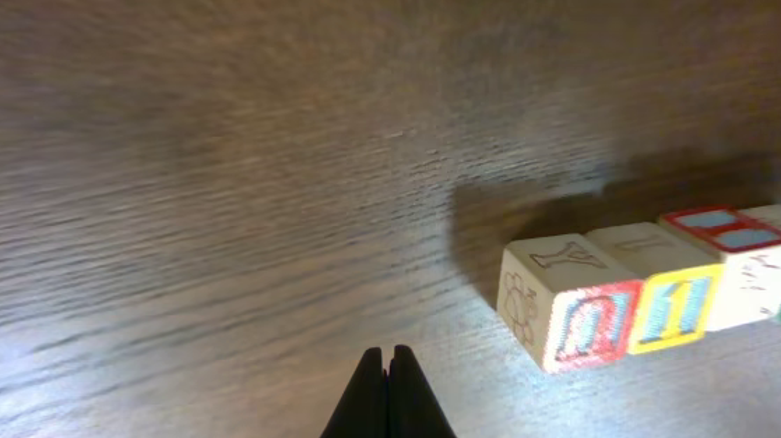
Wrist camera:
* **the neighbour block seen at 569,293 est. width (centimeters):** 4.1
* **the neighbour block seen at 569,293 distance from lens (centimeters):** 12.9
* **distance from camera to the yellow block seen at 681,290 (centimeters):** 13.7
